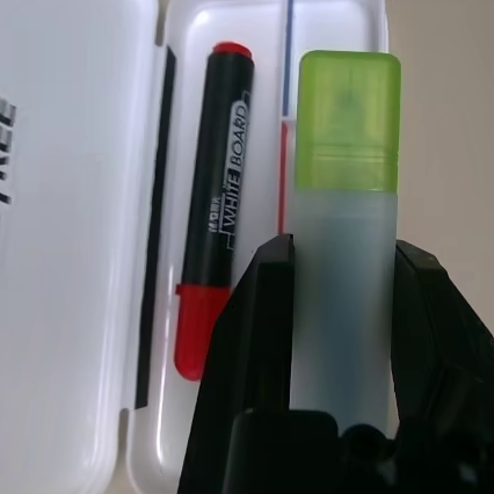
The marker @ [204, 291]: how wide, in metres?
0.017 m
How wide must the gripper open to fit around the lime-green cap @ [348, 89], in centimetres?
2.4 cm
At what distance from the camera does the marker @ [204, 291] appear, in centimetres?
15.9 cm
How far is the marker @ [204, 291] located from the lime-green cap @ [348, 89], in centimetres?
8.8 cm
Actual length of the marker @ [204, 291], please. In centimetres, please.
12.6 cm
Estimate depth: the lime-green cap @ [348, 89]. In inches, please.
4.2 in
